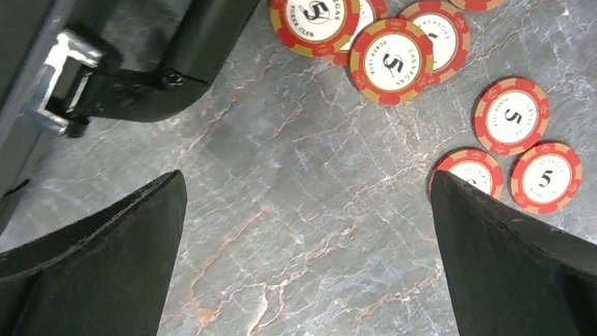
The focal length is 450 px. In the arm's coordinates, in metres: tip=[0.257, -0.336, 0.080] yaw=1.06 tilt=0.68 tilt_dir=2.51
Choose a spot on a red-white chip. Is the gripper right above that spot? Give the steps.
Red-white chip: pixel (510, 120)
Going straight down, the gripper lands at: (294, 136)
Error right in the image ≈ 0.108 m
Error up in the image ≈ 0.006 m
Image right, in the arm's axes = (cos(yaw), sin(yaw)) = (cos(1.06), sin(1.06)) = (0.489, 0.872)
Image up, in the arm's axes = (-sin(yaw), cos(yaw)) = (-0.872, 0.489)
Move = error right * image right + error up * image up = 0.108 * (0.489, 0.872) + 0.006 * (-0.872, 0.489) = (0.048, 0.097) m
New position = tip + move = (0.257, -0.336) + (0.048, 0.097) = (0.305, -0.239) m
Length of the move = sqrt(0.048^2 + 0.097^2) = 0.108 m
Lined up (within 0.02 m)? 0.108 >= 0.02, so no
